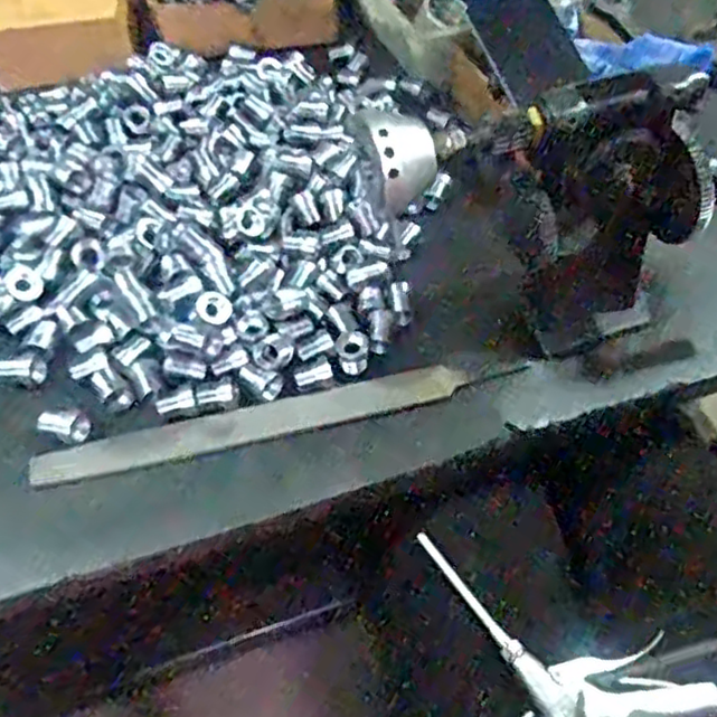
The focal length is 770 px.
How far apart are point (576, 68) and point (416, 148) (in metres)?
0.341

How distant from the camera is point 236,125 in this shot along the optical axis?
0.621 metres

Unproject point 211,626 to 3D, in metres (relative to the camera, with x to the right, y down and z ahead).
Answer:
(-0.080, 0.149, 0.447)

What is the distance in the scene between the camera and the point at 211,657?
440mm

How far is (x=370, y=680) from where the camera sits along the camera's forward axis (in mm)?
445

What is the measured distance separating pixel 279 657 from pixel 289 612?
0.024 m

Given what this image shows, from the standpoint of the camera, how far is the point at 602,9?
75.1 centimetres

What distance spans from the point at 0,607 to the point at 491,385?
301 millimetres

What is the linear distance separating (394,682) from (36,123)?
50.7 centimetres

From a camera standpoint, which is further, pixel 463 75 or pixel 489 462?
pixel 463 75

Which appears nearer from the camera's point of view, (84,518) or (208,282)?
(84,518)

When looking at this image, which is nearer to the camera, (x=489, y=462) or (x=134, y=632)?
(x=134, y=632)

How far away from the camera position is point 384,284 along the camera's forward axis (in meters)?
0.520

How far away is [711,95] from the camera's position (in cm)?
59.6

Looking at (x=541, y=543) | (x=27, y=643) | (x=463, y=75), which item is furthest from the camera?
(x=463, y=75)

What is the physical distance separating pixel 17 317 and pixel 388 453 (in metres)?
0.257

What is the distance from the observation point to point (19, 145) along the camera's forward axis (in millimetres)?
620

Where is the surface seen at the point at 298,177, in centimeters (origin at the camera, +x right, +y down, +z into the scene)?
(-4.3, -13.2, 56.8)

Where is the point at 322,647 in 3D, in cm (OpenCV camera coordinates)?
(-1.9, 16.4, 45.0)

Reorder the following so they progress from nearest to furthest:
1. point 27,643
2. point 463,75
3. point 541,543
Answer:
point 27,643 < point 541,543 < point 463,75

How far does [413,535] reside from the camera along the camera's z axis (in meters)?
0.478

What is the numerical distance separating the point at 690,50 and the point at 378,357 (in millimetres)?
364

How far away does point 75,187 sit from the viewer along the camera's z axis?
0.573 m
